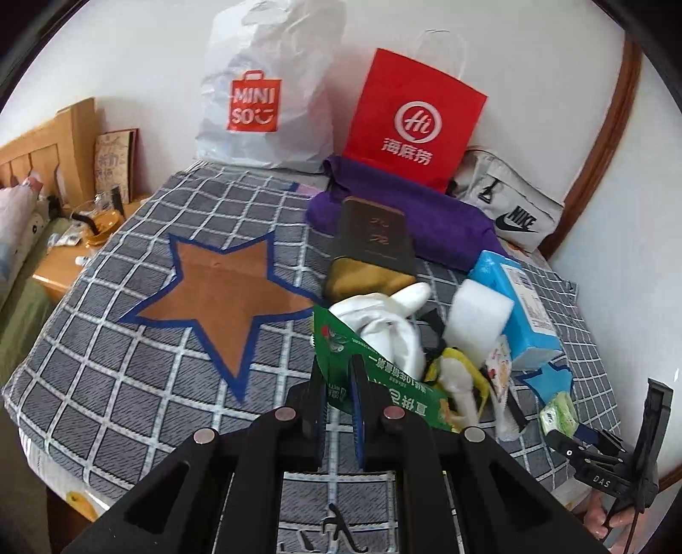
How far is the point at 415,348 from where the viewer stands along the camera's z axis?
0.188m

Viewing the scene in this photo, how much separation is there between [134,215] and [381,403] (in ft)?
1.160

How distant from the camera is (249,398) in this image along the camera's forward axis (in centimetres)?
17.5

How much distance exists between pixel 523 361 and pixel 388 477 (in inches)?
8.19

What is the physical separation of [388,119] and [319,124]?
12.9 centimetres

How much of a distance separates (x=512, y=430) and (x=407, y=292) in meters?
0.189

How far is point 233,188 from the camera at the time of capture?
0.348 metres

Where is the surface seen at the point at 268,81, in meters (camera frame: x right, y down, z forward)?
(-0.098, -0.307, 0.271)

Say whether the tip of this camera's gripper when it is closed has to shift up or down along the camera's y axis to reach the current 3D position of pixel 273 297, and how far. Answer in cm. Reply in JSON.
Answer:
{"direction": "up", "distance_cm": 3.4}

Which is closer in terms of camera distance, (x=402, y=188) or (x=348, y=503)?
(x=348, y=503)

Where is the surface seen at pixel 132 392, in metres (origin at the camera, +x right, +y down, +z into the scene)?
(-0.153, 0.072, 0.142)

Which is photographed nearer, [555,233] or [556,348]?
[556,348]

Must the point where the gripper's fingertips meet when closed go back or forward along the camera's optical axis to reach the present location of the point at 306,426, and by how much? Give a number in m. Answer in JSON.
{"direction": "back", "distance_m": 0.058}

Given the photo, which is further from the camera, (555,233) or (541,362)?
(555,233)

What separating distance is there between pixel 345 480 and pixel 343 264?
0.564 ft

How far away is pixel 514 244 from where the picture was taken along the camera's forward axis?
54.3 centimetres

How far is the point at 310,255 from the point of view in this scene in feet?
0.944

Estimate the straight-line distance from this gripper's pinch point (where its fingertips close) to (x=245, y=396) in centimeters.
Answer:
8.9

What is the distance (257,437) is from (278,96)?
404mm

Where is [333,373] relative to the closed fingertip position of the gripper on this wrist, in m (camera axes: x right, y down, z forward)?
(-0.001, 0.000, -0.015)

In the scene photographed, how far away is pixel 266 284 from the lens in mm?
249

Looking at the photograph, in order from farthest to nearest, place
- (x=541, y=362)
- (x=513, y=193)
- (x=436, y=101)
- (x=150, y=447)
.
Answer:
(x=513, y=193) → (x=436, y=101) → (x=541, y=362) → (x=150, y=447)

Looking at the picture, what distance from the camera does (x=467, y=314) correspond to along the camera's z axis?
19.7 cm

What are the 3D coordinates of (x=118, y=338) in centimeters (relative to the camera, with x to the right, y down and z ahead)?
(-18.3, 3.5, 16.0)

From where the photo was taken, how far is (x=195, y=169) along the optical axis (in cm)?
35.0

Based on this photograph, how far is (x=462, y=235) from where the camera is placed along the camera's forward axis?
445mm

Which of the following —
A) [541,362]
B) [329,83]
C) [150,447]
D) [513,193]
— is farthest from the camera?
[513,193]
